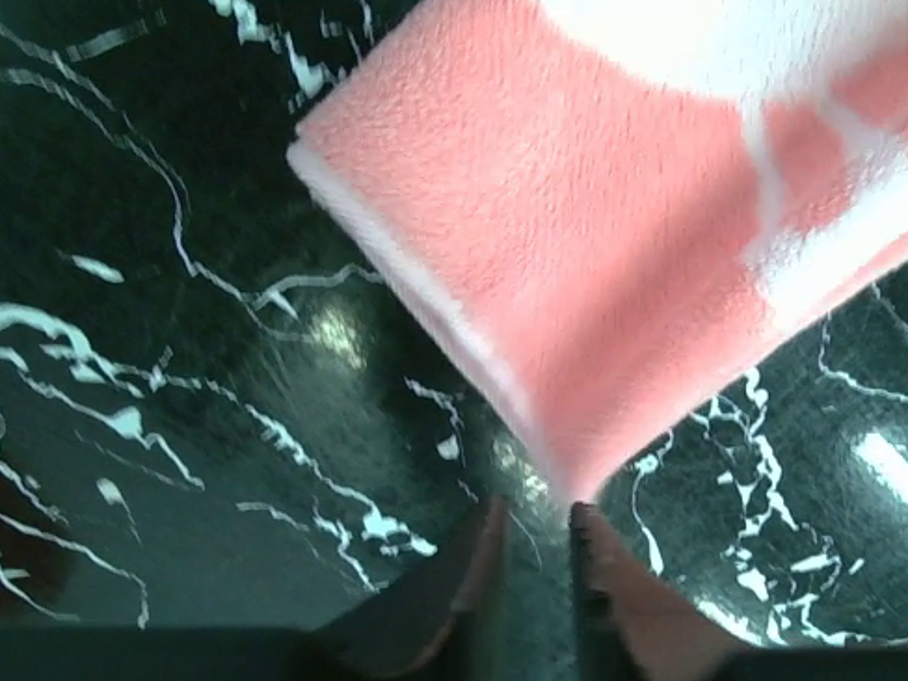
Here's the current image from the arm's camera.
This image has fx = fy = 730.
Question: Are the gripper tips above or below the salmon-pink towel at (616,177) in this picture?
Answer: In the picture, the gripper tips are below the salmon-pink towel at (616,177).

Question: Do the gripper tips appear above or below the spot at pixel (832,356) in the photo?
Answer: In the photo, the gripper tips are below the spot at pixel (832,356).

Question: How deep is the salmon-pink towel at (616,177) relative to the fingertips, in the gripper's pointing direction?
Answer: It's 6.0 cm.

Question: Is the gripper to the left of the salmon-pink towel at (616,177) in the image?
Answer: Yes

